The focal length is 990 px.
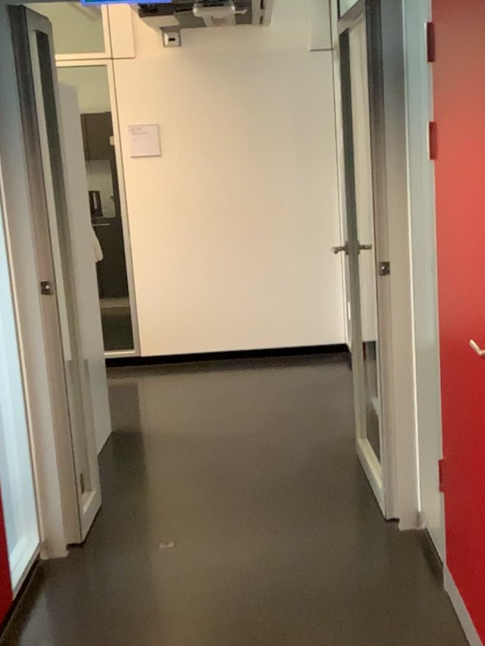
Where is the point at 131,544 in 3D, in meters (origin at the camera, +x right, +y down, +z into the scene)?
(-0.45, 0.90, 4.06)

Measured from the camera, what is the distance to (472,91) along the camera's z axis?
7.94 feet

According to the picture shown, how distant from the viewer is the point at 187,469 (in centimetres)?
498

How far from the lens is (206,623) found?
3.32m

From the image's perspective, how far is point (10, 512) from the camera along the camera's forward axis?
3537 mm

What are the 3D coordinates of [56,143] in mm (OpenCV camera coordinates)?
(-770, -751, 4210)

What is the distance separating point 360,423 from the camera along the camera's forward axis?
438 cm

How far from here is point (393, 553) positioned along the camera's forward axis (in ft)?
12.3

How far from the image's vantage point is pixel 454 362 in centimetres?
282

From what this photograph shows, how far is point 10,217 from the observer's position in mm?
3685

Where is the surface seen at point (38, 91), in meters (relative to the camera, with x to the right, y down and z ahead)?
(-0.81, -0.93, 4.04)

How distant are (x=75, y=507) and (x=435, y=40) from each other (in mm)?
2539

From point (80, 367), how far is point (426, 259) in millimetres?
1597

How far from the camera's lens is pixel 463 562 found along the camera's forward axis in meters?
2.95
